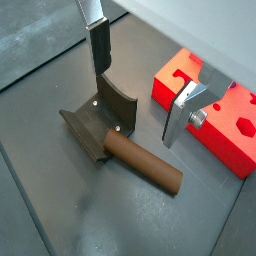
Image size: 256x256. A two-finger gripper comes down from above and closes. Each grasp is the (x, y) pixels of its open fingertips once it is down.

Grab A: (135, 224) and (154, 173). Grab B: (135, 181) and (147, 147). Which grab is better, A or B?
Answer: B

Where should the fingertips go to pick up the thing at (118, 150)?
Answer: [[134, 180], [145, 146]]

